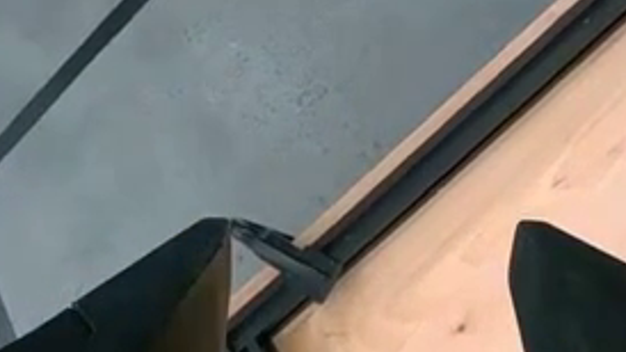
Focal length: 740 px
**Does the camera see pixel 35,97 at a greater distance than pixel 172,220? Write 1 for yes and 0 for no.**
1

**What is the depth value of pixel 407,10? [metres] Tell me briefly.**
Roughly 1.341 m from the viewpoint.

**How far back is pixel 510,309 relative to pixel 167,277, as seen by the camera? [metres] Tell me briefly.**
Approximately 0.308 m.

